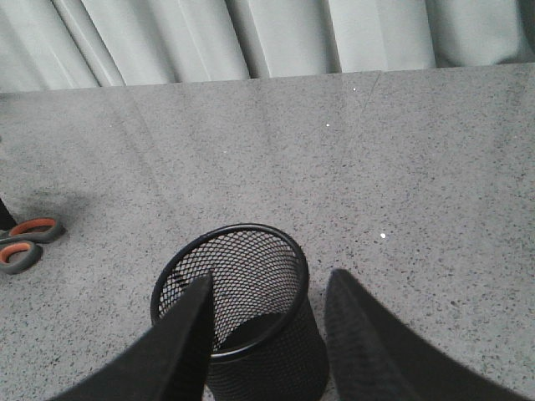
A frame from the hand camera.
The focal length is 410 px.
> How far apart are the jaw tips and the scissors located at column 21, row 252? Use a full sentence.
The distance separating the scissors located at column 21, row 252 from the fingertips is 43.7 cm.
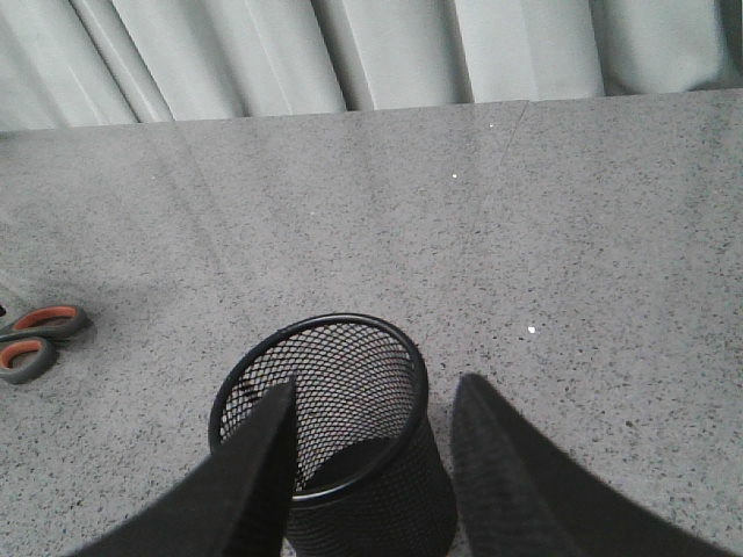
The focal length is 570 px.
> How far apart are the jaw tips and the scissors located at column 29, row 335? Use a full sentence.
The distance separating the scissors located at column 29, row 335 from the fingertips is 44.2 cm.
